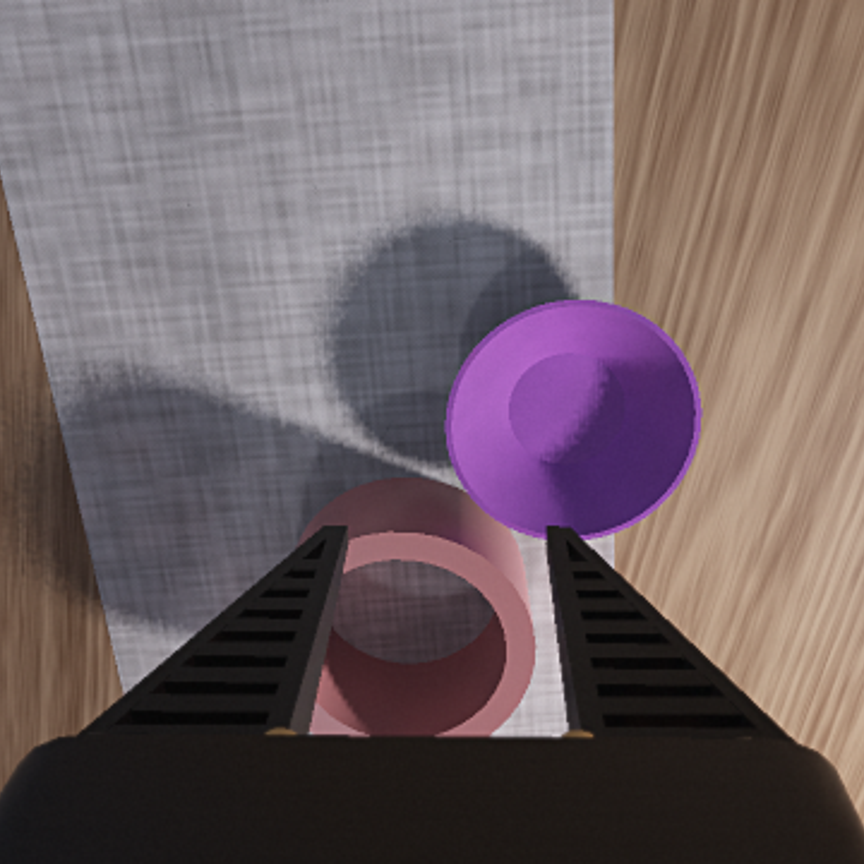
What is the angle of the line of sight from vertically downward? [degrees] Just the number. 20
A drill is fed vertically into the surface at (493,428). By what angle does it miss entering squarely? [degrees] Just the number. 41
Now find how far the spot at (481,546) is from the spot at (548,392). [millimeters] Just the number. 64
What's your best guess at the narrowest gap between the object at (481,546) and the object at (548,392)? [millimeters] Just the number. 5
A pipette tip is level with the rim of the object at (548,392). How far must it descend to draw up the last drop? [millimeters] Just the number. 19
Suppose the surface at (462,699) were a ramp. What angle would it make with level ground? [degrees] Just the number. 90
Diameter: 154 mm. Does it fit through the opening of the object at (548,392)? No
